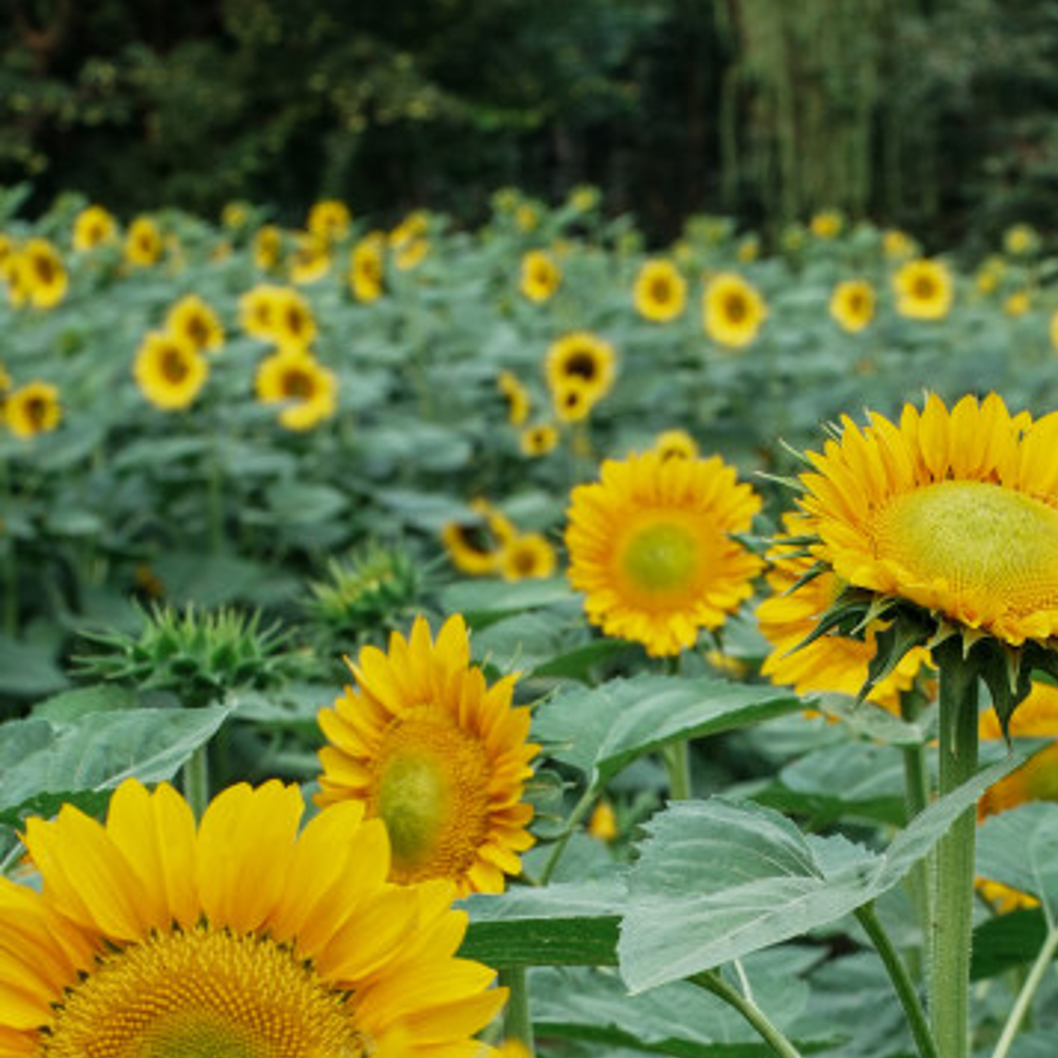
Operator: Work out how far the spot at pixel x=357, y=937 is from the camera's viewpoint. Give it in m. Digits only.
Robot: 1.23
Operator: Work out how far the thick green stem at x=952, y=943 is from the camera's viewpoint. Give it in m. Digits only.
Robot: 1.48
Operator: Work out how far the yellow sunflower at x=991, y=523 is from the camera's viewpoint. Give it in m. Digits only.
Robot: 1.50
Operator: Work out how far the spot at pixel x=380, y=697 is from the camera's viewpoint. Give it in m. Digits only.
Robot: 1.62
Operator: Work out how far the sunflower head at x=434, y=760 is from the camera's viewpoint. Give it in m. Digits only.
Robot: 1.61
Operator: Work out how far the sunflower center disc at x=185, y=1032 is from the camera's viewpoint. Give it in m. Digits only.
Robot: 1.22
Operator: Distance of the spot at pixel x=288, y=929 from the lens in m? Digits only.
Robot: 1.23
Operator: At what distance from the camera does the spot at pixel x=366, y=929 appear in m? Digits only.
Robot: 1.23
